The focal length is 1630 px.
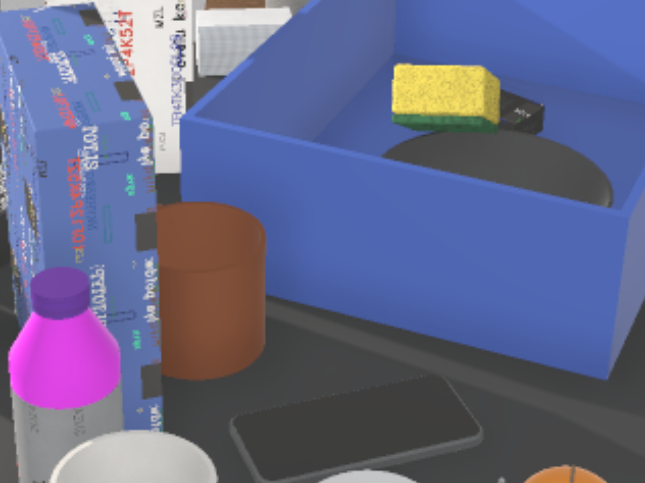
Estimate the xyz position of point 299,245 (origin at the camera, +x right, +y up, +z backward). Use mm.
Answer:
(-15, -3, -1077)

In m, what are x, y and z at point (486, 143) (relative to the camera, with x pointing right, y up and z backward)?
(0.122, 0.073, -1.207)

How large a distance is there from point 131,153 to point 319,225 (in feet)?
0.730

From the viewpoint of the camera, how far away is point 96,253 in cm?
89.2

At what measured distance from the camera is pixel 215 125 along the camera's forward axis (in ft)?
3.473

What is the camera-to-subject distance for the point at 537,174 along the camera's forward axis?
3.928 feet

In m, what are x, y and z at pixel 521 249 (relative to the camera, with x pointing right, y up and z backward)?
(0.124, -0.005, -1.011)

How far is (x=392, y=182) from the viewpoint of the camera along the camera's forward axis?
1.024 m

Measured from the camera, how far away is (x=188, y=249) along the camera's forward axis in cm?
107.0

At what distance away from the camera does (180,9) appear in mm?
1177

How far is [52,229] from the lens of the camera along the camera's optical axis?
87.5cm

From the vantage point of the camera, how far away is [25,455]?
88.0cm

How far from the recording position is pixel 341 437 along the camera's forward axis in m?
0.965
